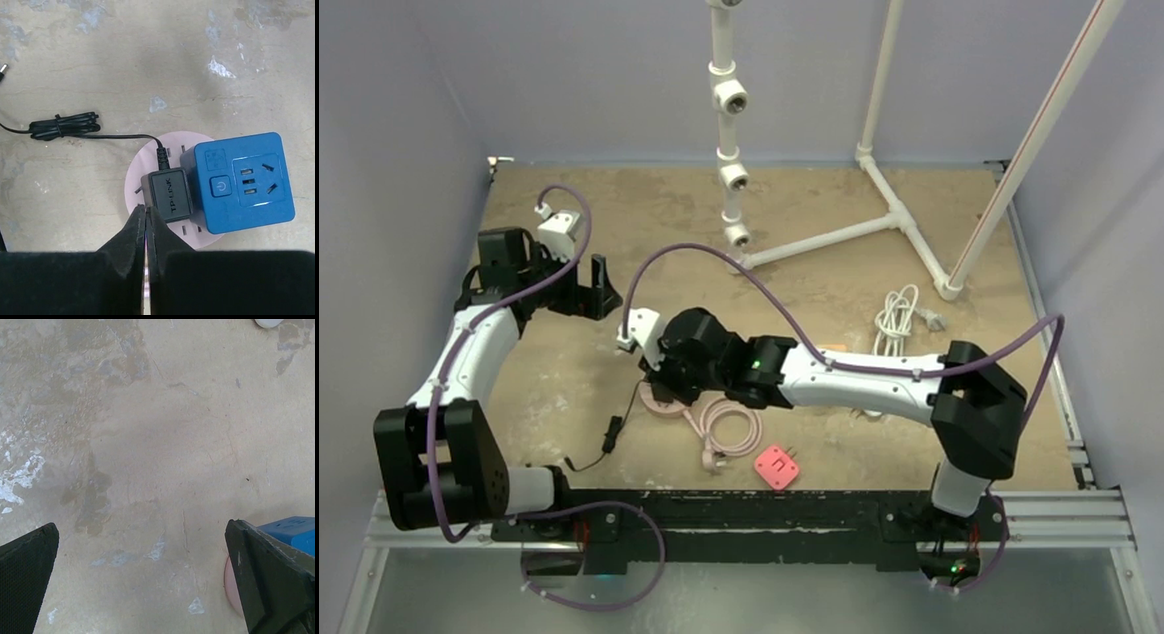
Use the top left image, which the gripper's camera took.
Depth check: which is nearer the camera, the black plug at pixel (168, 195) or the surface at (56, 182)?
The black plug at pixel (168, 195)
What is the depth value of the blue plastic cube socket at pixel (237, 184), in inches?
7.2in
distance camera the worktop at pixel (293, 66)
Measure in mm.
286mm
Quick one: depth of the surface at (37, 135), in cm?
26.4cm
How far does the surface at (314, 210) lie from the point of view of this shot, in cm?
27.2cm
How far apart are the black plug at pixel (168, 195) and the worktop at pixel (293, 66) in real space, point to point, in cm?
19.8cm
